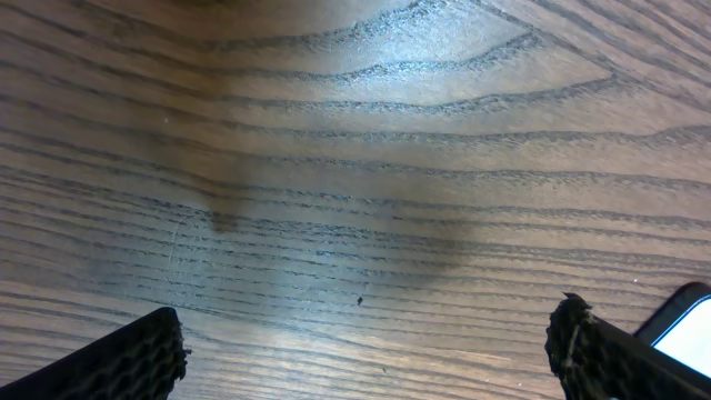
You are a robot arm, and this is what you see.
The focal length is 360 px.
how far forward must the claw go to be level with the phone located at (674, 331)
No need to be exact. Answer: 0.05m.
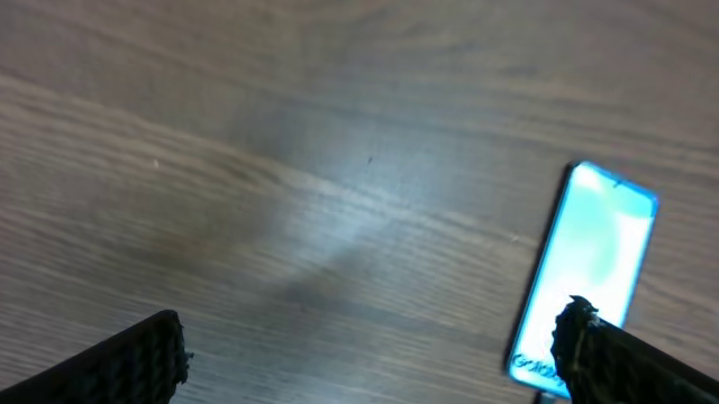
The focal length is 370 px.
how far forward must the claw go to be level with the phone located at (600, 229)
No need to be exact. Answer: 0.15m.
